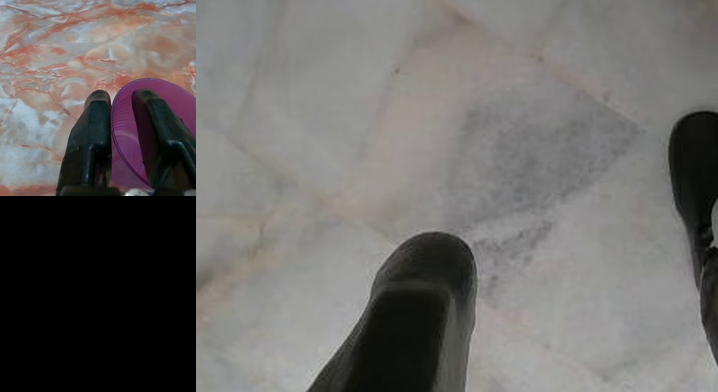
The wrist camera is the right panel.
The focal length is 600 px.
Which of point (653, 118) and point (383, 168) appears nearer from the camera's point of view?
point (653, 118)

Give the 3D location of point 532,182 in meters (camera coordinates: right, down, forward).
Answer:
(0.081, -0.015, 0.634)

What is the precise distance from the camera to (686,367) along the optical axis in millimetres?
610

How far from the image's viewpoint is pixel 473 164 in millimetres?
649

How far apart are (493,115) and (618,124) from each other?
0.431 ft

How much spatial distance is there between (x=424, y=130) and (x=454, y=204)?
0.086 metres

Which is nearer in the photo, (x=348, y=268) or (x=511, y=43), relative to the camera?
(x=511, y=43)

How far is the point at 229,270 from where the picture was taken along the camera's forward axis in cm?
75.0

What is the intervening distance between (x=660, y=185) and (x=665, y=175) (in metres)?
0.012

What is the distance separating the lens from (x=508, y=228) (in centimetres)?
64.7

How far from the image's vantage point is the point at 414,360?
6.5 centimetres

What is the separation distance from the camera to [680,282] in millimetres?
604

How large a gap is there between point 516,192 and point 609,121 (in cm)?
12.4

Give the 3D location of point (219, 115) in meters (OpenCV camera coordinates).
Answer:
(-0.270, -0.092, 0.727)

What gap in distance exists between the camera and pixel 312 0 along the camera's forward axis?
0.677 m

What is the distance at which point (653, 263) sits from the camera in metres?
0.608

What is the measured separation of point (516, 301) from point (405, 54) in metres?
0.293

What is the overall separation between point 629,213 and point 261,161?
41.9 centimetres

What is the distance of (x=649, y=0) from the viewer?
581 mm

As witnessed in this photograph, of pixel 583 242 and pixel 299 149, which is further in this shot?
pixel 299 149

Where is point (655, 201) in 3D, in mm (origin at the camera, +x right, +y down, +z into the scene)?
(206, 5, 601)
